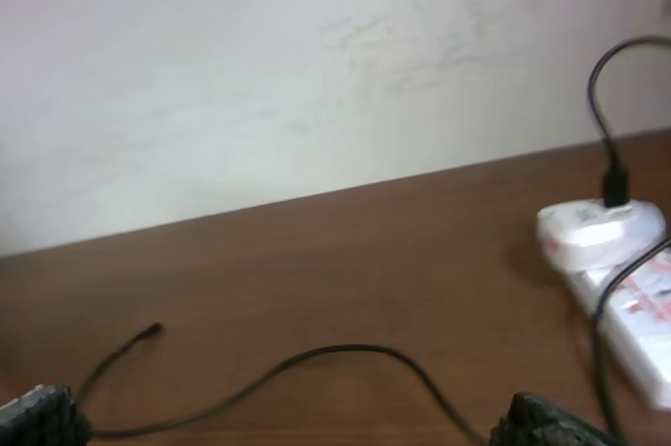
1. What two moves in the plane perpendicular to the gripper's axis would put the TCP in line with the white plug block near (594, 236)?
right by 20.5 centimeters, down by 4.9 centimeters
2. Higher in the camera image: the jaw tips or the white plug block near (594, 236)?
the white plug block near (594, 236)
